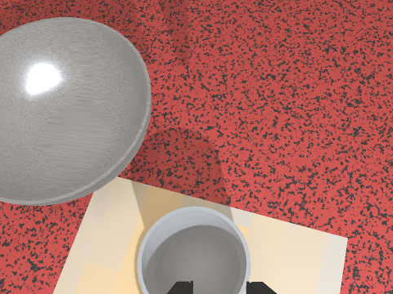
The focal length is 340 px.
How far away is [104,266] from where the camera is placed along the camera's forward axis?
0.327 m

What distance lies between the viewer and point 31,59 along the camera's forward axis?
375 millimetres

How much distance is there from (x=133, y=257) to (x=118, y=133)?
13.4 centimetres

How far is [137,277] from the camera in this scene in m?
0.321

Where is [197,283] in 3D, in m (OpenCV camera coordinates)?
(0.000, 0.127, 0.311)

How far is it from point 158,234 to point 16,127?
21.7cm

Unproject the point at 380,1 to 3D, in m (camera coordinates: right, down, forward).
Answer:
(0.229, -0.180, 0.429)

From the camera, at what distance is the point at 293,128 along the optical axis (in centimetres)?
37.1

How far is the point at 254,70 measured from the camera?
0.403 metres

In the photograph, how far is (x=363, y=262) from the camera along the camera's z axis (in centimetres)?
31.2

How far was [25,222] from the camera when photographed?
350mm

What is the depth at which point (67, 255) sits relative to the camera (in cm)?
33.4

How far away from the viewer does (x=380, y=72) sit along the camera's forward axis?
390 mm

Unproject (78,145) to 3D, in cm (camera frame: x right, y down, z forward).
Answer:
(-13.0, -0.1, 37.5)
